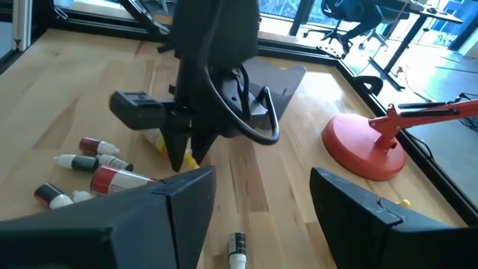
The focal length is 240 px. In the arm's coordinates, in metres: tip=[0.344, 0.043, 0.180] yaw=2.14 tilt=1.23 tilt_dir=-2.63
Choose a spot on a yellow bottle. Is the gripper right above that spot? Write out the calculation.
Yellow bottle: pixel (153, 135)
Where the gripper would land: below the picture
Gap right in the picture ≈ -0.113 m
Gap up in the picture ≈ 0.184 m
Picture right, in the arm's axes = (cos(yaw), sin(yaw)) = (cos(2.14), sin(2.14)) = (-0.539, 0.842)
Picture up, in the arm's axes = (-sin(yaw), cos(yaw)) = (-0.842, -0.539)
Move = gap right * picture right + gap up * picture up = -0.113 * (-0.539, 0.842) + 0.184 * (-0.842, -0.539) = (-0.094, -0.194) m
Target = tip + move = (0.344, 0.043) + (-0.094, -0.194) = (0.250, -0.151) m
Distance to move = sqrt((-0.094)^2 + (-0.194)^2) = 0.216 m
Lined up (within 0.02 m)? 0.216 >= 0.02, so no
